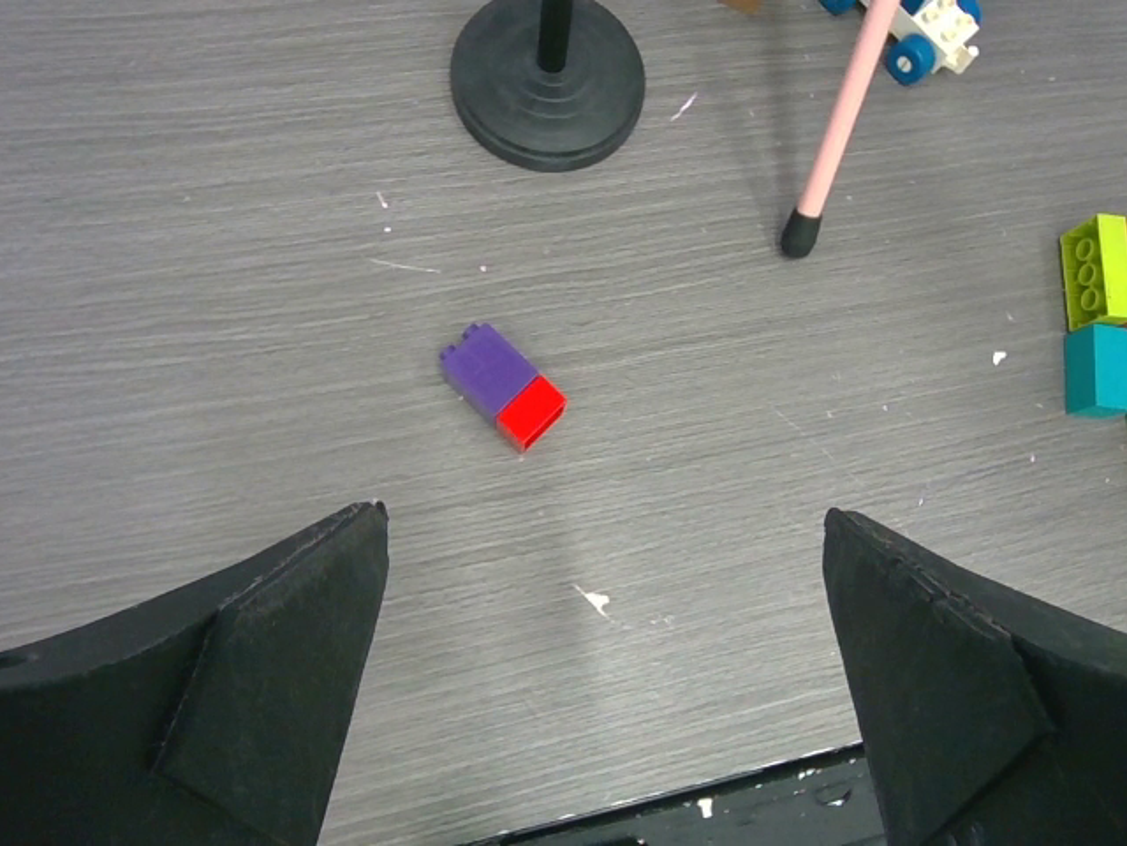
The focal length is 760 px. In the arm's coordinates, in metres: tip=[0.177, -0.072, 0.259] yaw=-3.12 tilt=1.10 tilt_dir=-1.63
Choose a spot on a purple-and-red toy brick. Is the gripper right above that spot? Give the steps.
Purple-and-red toy brick: at (493, 378)
Where the gripper would land: (537, 569)
Gap right in the image ≈ -0.025 m
Gap up in the image ≈ 0.092 m
Image right, in the arm's axes = (cos(yaw), sin(yaw)) = (cos(-3.12), sin(-3.12)) = (-1.000, -0.022)
Image up, in the arm's axes = (-sin(yaw), cos(yaw)) = (0.022, -1.000)
Move = gap right × image right + gap up × image up = -0.025 × (-1.000, -0.022) + 0.092 × (0.022, -1.000) = (0.027, -0.091) m
Goal = tip + move = (0.177, -0.072) + (0.027, -0.091) = (0.204, -0.163) m
Distance to move = √(0.027² + (-0.091)²) = 0.095 m
Lined up (within 0.02 m)? 0.095 ≥ 0.02, so no
